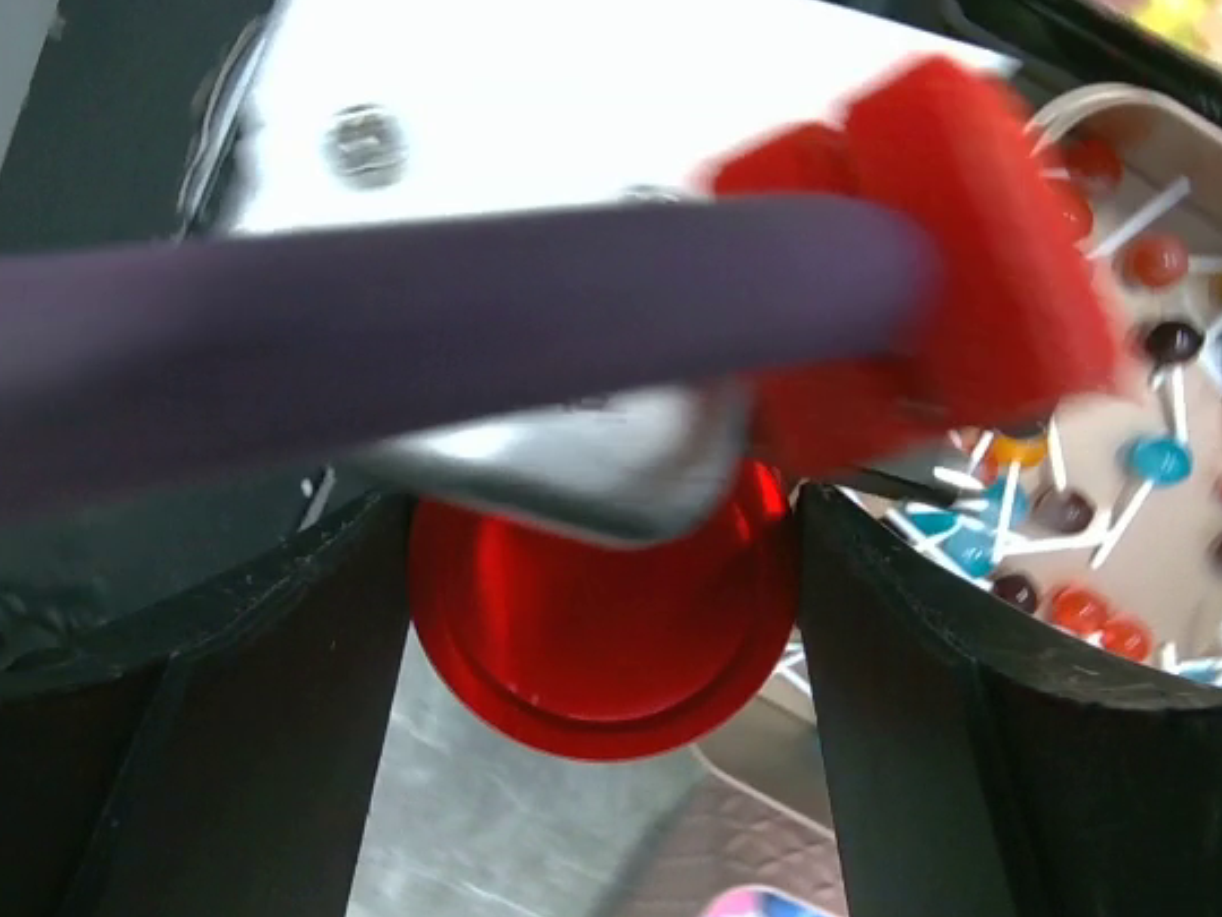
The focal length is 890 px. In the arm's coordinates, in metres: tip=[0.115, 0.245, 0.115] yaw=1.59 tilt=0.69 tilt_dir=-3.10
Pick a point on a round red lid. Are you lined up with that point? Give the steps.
Round red lid: pixel (589, 653)
Where the gripper would land, going straight down: (603, 500)
Offset right in the image ≈ -0.001 m
Offset up in the image ≈ -0.019 m
Image right, in the arm's axes = (cos(yaw), sin(yaw)) = (cos(1.59), sin(1.59)) = (-0.019, 1.000)
Image up, in the arm's axes = (-sin(yaw), cos(yaw)) = (-1.000, -0.019)
Move = offset right × image right + offset up × image up = -0.001 × (-0.019, 1.000) + (-0.019) × (-1.000, -0.019) = (0.019, -0.001) m
New position = tip + move = (0.115, 0.245) + (0.019, -0.001) = (0.134, 0.244) m
Length of the move = √(0.019² + (-0.001)²) = 0.019 m
Lined up (within 0.02 m)? 0.019 < 0.02, so yes
